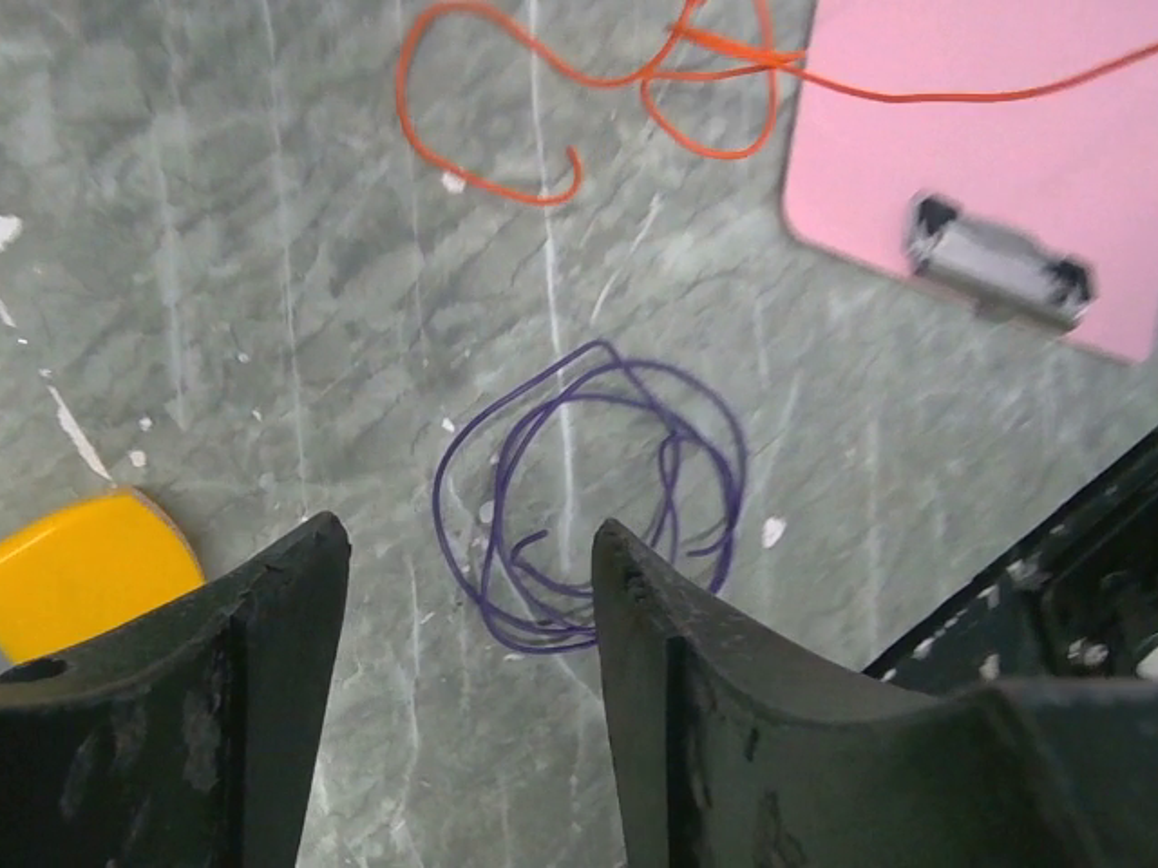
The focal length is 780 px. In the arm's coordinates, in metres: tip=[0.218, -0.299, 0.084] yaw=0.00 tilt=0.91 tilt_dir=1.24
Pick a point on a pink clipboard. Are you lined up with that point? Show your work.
Pink clipboard: pixel (1063, 163)
Going straight down, the gripper lands at: (372, 489)
Offset right in the image ≈ 0.277 m
Offset up in the image ≈ 0.124 m
Image right, in the arm's axes = (cos(yaw), sin(yaw)) = (cos(0.00), sin(0.00)) = (1.000, 0.000)
Image up, in the arm's axes = (-sin(yaw), cos(yaw)) = (0.000, 1.000)
Move = offset right × image right + offset up × image up = 0.277 × (1.000, 0.000) + 0.124 × (0.000, 1.000) = (0.277, 0.124) m
Goal = tip + move = (0.218, -0.299) + (0.277, 0.124) = (0.495, -0.175) m
Length of the move = √(0.277² + 0.124²) = 0.303 m
Lined up (within 0.02 m)? 0.303 ≥ 0.02, so no
